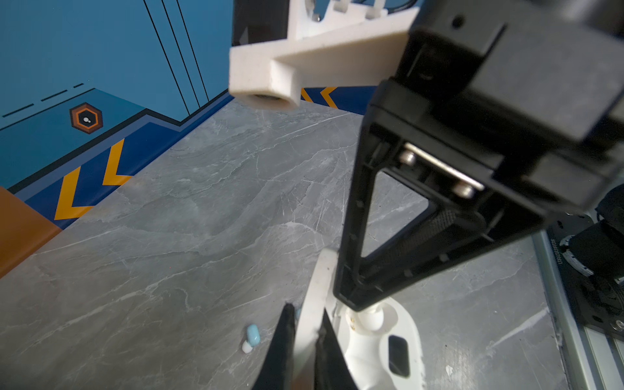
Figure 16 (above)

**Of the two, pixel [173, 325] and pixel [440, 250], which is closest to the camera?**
pixel [440, 250]

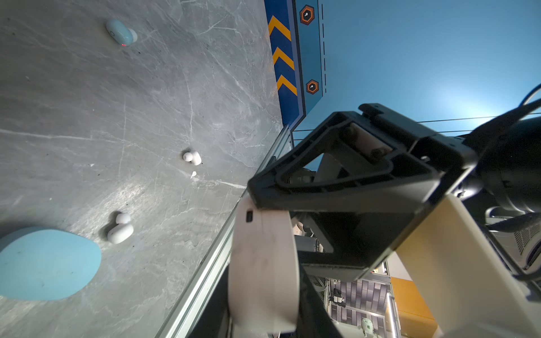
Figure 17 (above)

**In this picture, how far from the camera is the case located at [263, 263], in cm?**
6.8

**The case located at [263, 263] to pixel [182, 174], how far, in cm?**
23.2

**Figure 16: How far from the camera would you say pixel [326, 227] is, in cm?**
36.6

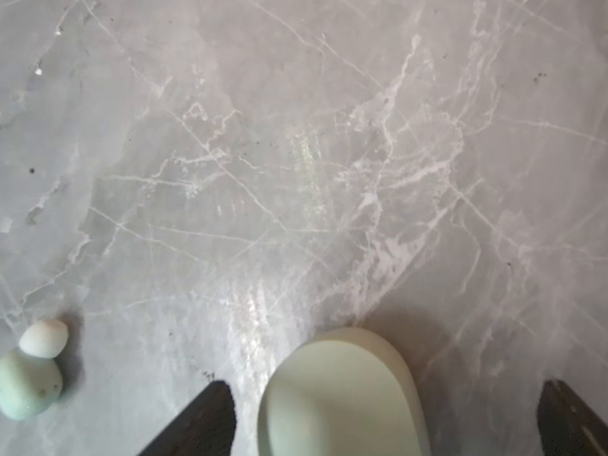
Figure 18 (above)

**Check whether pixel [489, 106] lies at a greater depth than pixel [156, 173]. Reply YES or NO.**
NO.

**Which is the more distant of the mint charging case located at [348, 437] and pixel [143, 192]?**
pixel [143, 192]

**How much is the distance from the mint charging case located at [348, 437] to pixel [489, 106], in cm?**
9.4

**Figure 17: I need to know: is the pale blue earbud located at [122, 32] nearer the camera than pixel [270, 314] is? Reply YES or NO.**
NO.

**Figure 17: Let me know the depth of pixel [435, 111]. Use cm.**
59.8

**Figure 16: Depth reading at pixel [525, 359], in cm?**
25.7

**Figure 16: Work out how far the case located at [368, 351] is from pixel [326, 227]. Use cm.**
26.9

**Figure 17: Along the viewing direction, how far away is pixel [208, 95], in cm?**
32.0

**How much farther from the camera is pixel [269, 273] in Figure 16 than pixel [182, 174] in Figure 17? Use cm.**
4.7

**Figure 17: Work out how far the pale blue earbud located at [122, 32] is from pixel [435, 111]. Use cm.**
79.6

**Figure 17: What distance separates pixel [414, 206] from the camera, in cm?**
9.0

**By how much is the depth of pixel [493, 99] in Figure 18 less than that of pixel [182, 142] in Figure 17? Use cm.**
15.9

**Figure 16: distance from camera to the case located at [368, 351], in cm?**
9.7

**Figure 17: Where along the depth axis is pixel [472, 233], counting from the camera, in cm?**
9.6

